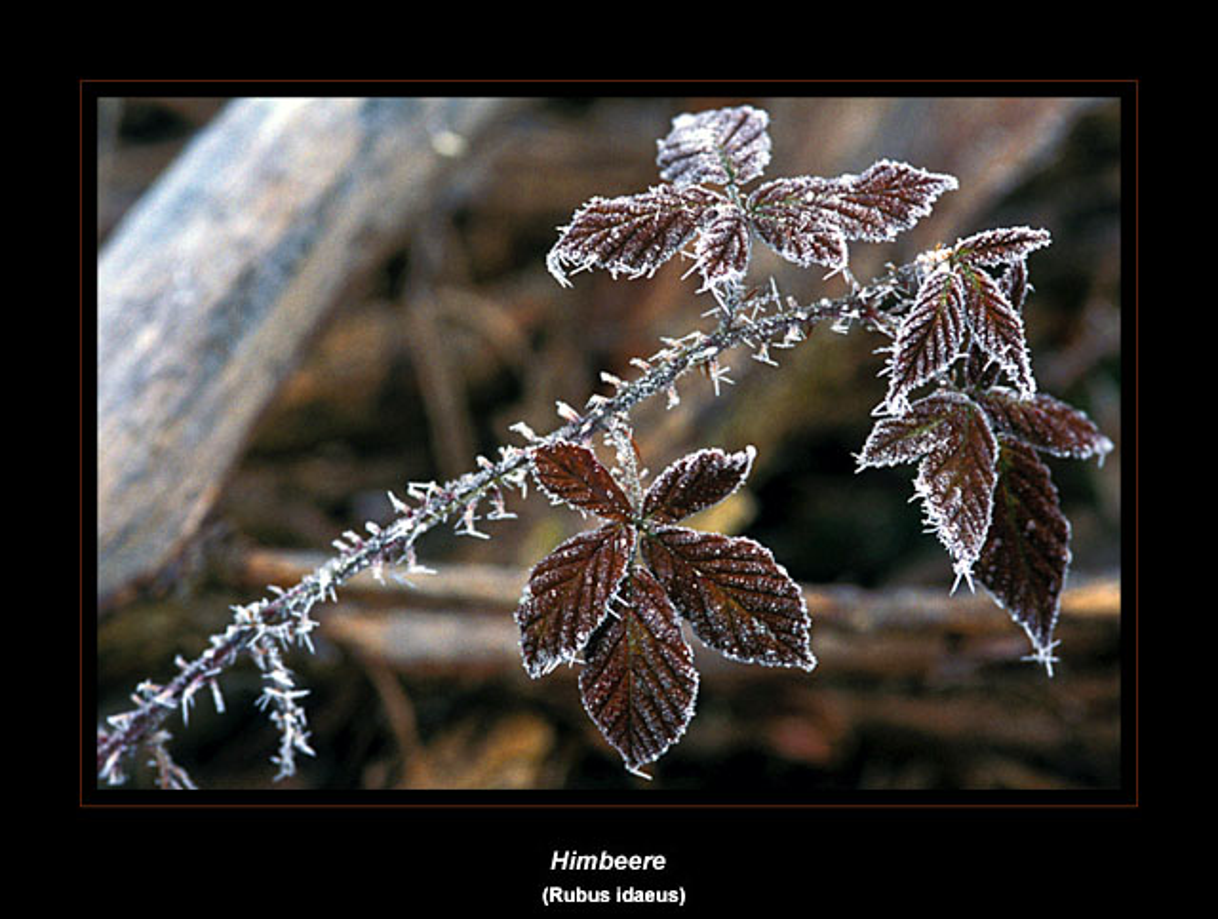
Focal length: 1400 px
Need depth of the thorny stem at (463, 497) from the camera. Don't use digits.
Thirteen inches

Where along the depth axis is the leaf cluster at (984, 429), counting from the camera? Don't use digits.
Thirteen inches

Quick one: depth of the spot at (691, 499)? Don't use digits.
Thirteen inches

